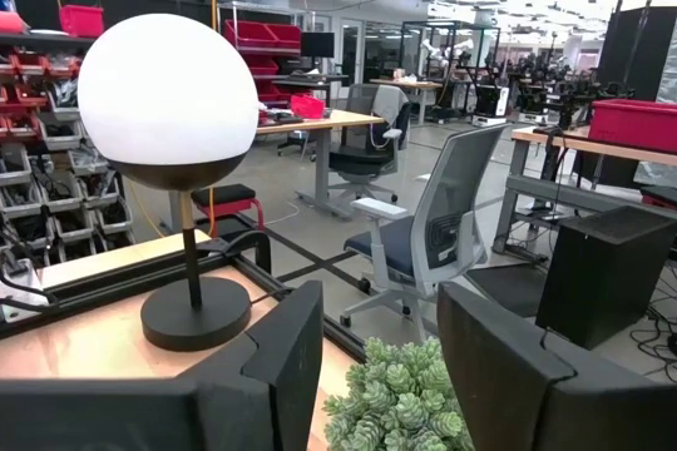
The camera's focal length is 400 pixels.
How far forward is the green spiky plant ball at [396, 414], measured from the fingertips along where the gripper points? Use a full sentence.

Measured along the approach axis, the fingertips are short of the green spiky plant ball at [396, 414] by 5.2in.

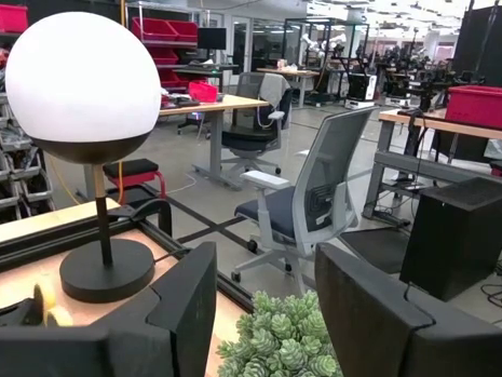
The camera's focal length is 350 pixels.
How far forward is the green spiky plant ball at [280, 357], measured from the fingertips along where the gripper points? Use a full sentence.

Measured along the approach axis, the fingertips are short of the green spiky plant ball at [280, 357] by 5.3in.

